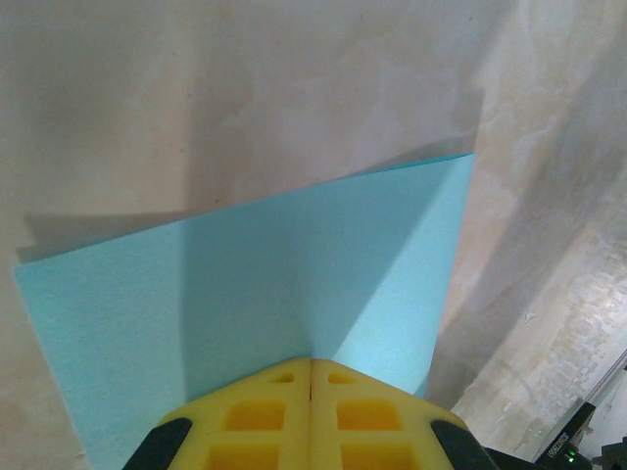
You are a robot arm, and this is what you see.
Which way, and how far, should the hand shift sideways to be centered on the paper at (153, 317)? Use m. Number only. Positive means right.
-0.026

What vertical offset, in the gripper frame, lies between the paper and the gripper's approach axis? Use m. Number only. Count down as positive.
-0.033

